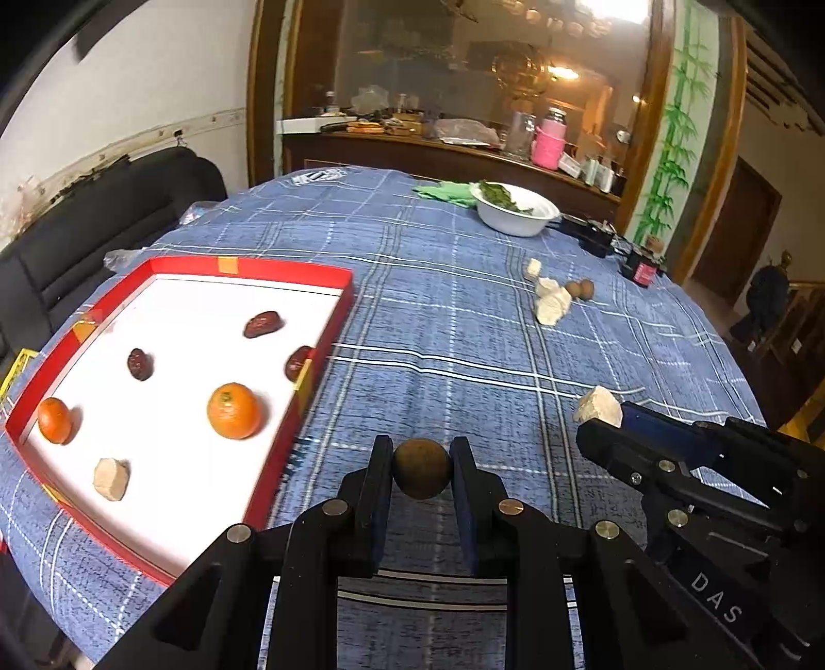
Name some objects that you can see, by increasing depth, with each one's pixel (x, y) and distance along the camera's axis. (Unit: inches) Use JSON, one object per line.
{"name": "white tray red border", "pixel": [256, 515], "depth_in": 4.9}
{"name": "dried red date", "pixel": [294, 365], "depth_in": 7.6}
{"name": "dried red date", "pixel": [266, 322], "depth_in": 8.7}
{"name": "white bowl", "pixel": [505, 221], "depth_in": 17.0}
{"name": "green leafy vegetable", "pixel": [497, 195], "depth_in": 17.8}
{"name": "green cloth", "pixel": [459, 194], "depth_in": 21.5}
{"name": "pink bottle", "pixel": [548, 148], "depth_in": 25.3}

